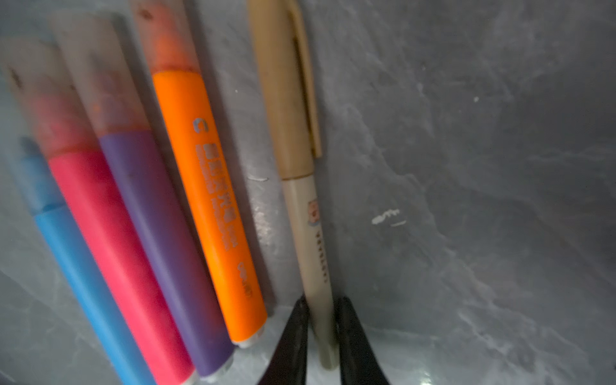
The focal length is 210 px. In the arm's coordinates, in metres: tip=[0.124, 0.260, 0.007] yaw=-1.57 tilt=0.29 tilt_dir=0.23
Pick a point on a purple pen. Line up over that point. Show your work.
Purple pen: pixel (159, 217)
Where the gripper would land: (320, 308)
Error right in the picture ≈ -0.057 m
Error up in the picture ≈ 0.043 m
Picture right, in the arm's axes = (cos(yaw), sin(yaw)) = (cos(-1.57), sin(-1.57)) = (0.001, -1.000)
Picture up, in the arm's axes = (-sin(yaw), cos(yaw)) = (1.000, 0.001)
Move = error right * picture right + error up * picture up = -0.057 * (0.001, -1.000) + 0.043 * (1.000, 0.001) = (0.043, 0.057) m
Goal = tip + move = (0.124, 0.260) + (0.043, 0.057) = (0.167, 0.317) m
Length of the move = sqrt(0.043^2 + 0.057^2) = 0.071 m
Lined up before the move (within 0.02 m)? 0.071 >= 0.02, so no
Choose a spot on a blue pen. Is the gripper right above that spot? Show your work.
Blue pen: pixel (76, 266)
Where the gripper would land: (320, 308)
Error right in the picture ≈ -0.090 m
Error up in the picture ≈ 0.025 m
Picture right, in the arm's axes = (cos(yaw), sin(yaw)) = (cos(-1.57), sin(-1.57)) = (0.001, -1.000)
Picture up, in the arm's axes = (-sin(yaw), cos(yaw)) = (1.000, 0.001)
Move = error right * picture right + error up * picture up = -0.090 * (0.001, -1.000) + 0.025 * (1.000, 0.001) = (0.025, 0.090) m
Goal = tip + move = (0.124, 0.260) + (0.025, 0.090) = (0.149, 0.350) m
Length of the move = sqrt(0.025^2 + 0.090^2) = 0.093 m
Lined up (within 0.02 m)? 0.093 >= 0.02, so no
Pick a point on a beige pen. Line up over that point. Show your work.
Beige pen: pixel (308, 233)
Where the gripper would land: (320, 308)
Error right in the picture ≈ -0.003 m
Error up in the picture ≈ 0.037 m
Picture right, in the arm's axes = (cos(yaw), sin(yaw)) = (cos(-1.57), sin(-1.57)) = (0.001, -1.000)
Picture up, in the arm's axes = (-sin(yaw), cos(yaw)) = (1.000, 0.001)
Move = error right * picture right + error up * picture up = -0.003 * (0.001, -1.000) + 0.037 * (1.000, 0.001) = (0.037, 0.003) m
Goal = tip + move = (0.124, 0.260) + (0.037, 0.003) = (0.161, 0.263) m
Length of the move = sqrt(0.037^2 + 0.003^2) = 0.037 m
Lined up before the move (within 0.02 m)? 0.037 >= 0.02, so no
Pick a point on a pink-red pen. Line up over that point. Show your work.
Pink-red pen: pixel (110, 233)
Where the gripper would land: (320, 308)
Error right in the picture ≈ -0.074 m
Error up in the picture ≈ 0.037 m
Picture right, in the arm's axes = (cos(yaw), sin(yaw)) = (cos(-1.57), sin(-1.57)) = (0.001, -1.000)
Picture up, in the arm's axes = (-sin(yaw), cos(yaw)) = (1.000, 0.001)
Move = error right * picture right + error up * picture up = -0.074 * (0.001, -1.000) + 0.037 * (1.000, 0.001) = (0.037, 0.074) m
Goal = tip + move = (0.124, 0.260) + (0.037, 0.074) = (0.161, 0.334) m
Length of the move = sqrt(0.037^2 + 0.074^2) = 0.083 m
Lined up before the move (within 0.02 m)? 0.083 >= 0.02, so no
